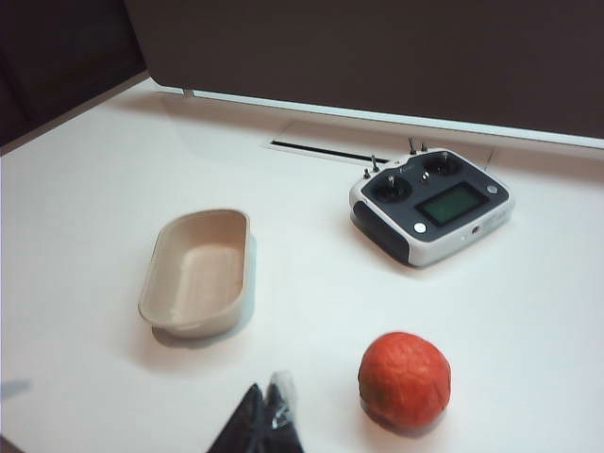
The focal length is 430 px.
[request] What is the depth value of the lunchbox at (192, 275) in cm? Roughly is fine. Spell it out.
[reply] Fifty-four centimetres.
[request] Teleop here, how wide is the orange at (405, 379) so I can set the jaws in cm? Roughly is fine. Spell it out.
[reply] Seven centimetres.
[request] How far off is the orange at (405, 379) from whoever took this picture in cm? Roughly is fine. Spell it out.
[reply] Thirty-three centimetres.
